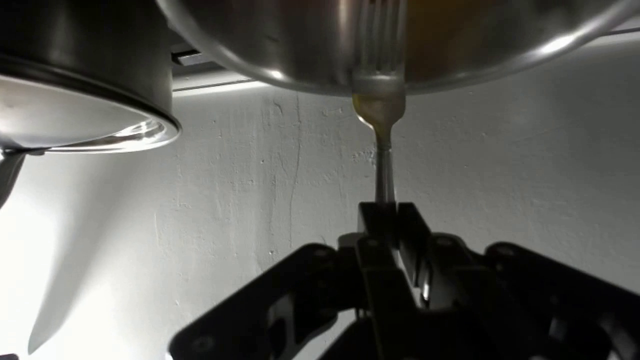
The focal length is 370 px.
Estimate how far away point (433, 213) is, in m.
0.374
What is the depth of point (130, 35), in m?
0.157
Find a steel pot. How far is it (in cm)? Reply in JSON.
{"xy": [85, 56], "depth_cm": 13.2}
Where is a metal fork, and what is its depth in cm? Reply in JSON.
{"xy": [378, 96], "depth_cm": 17.6}
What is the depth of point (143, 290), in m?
0.486
